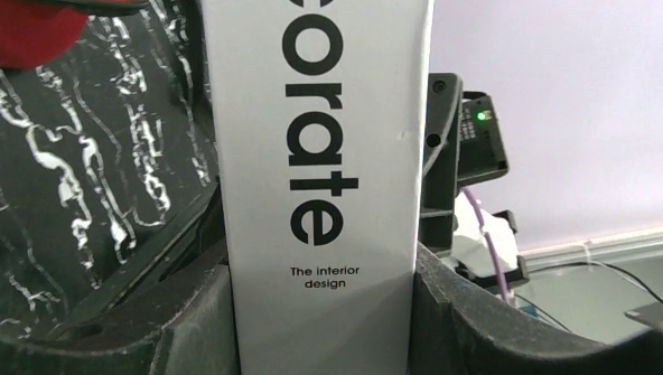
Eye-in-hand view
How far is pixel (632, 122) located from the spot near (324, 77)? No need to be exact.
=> Approx. 29 inches
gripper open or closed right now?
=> It's open, with its fingers apart on either side of the object with printed text.
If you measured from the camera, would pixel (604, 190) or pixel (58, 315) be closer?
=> Pixel (58, 315)
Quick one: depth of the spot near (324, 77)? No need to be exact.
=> Approx. 4 inches
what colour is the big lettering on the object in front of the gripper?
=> Black
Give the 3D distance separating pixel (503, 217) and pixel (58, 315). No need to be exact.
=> Approx. 18 inches
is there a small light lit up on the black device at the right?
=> Yes, there is.
